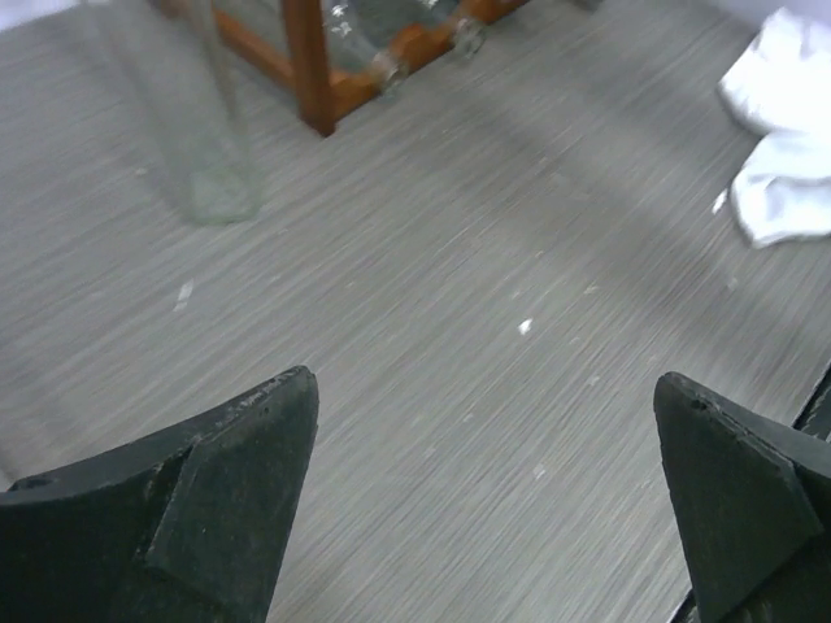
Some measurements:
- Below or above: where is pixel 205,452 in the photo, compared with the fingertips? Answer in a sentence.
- In the photo, pixel 205,452 is below the fingertips.
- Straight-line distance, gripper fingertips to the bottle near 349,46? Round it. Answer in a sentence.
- Distance from the claw tips to the bottle near 349,46 is estimated at 42 centimetres.
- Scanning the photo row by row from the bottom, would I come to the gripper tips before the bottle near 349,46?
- Yes.
